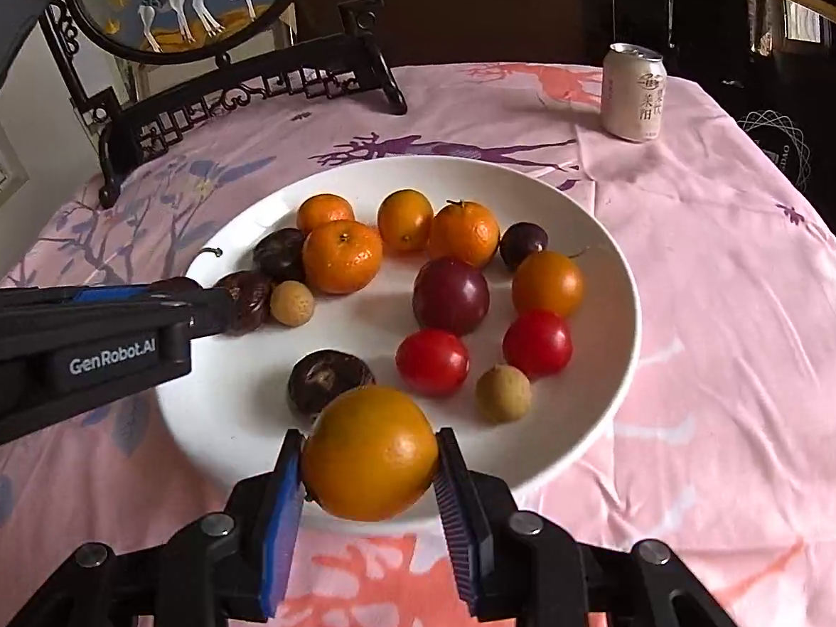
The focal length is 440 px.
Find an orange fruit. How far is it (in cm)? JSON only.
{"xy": [369, 451], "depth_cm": 10.5}
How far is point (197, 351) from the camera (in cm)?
23.0
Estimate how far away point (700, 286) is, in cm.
21.3
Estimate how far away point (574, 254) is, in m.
0.22
